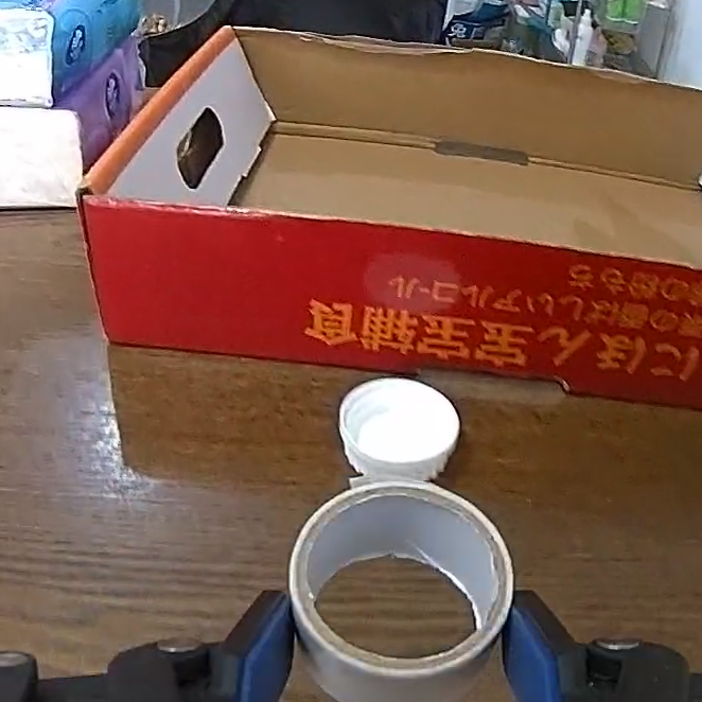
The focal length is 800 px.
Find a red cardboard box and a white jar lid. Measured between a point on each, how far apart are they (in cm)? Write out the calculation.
Red cardboard box: pixel (644, 213), depth ≈ 44.5 cm
White jar lid: pixel (396, 423), depth ≈ 27.5 cm
Difference in the image plane ≈ 19.0 cm
Depth difference = 44.5 − 27.5 = 17.0 cm
Straight-line distance = √(difference in the image plane² + depth difference²) = √(19.0² + 17.0²) = 25.5 cm
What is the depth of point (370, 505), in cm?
15.4
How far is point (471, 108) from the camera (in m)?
0.46
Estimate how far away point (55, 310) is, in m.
0.33
